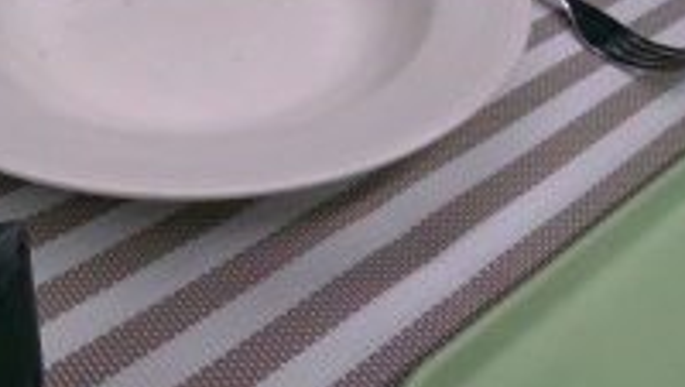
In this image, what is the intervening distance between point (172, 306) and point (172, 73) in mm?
84

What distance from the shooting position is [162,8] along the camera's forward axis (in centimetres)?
25.8

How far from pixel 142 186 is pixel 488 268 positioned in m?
0.095

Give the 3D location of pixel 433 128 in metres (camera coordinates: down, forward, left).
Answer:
(-0.016, 0.187, -0.023)

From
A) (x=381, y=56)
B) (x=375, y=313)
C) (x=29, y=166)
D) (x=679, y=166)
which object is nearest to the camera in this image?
(x=29, y=166)

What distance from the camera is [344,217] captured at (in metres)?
0.211

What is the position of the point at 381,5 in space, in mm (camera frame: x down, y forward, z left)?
(-66, 260, -14)

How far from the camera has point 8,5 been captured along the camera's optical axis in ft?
0.791

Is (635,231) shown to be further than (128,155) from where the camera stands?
Yes

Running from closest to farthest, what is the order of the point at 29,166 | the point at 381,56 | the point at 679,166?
the point at 29,166
the point at 679,166
the point at 381,56

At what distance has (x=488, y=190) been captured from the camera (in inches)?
8.79

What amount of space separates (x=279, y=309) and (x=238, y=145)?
4.3cm

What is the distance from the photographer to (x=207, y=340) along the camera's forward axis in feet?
0.589

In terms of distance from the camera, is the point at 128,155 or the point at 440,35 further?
the point at 440,35

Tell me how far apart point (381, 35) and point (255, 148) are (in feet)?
0.274

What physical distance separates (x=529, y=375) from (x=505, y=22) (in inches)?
4.16

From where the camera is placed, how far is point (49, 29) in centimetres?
24.4

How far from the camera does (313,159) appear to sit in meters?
0.179

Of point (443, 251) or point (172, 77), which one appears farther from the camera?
point (172, 77)

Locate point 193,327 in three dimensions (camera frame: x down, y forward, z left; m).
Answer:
(0.033, 0.182, 0.037)

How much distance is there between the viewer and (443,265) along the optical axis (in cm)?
20.2

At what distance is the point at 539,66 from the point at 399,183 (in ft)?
0.271

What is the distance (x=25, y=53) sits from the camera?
232 millimetres
